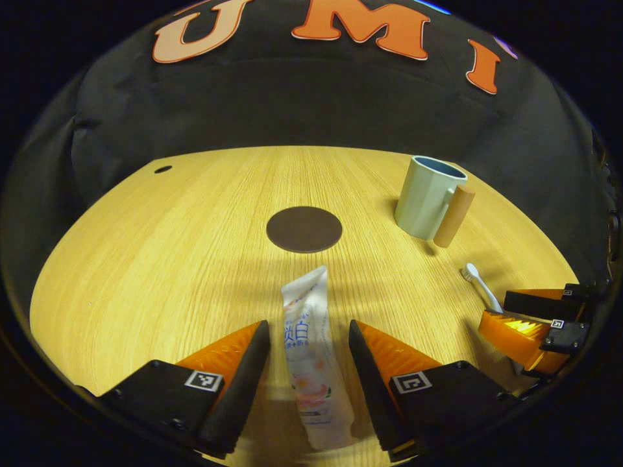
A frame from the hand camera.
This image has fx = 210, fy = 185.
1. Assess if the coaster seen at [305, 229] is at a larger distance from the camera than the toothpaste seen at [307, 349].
Yes.
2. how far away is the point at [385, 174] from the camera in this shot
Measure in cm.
44.4 cm.
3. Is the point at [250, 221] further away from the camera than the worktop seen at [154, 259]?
Yes.
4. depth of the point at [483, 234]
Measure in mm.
279 mm.
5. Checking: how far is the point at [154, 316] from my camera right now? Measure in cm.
14.3 cm.
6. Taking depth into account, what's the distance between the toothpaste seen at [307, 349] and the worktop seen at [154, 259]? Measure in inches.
8.5 in.
